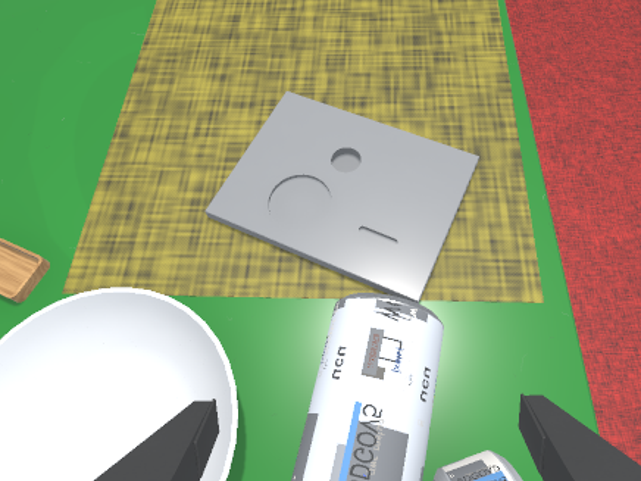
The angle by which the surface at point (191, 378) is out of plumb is 57°.
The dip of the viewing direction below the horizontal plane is 64°.
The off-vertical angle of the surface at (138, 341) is 57°.
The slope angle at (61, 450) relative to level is 0°.
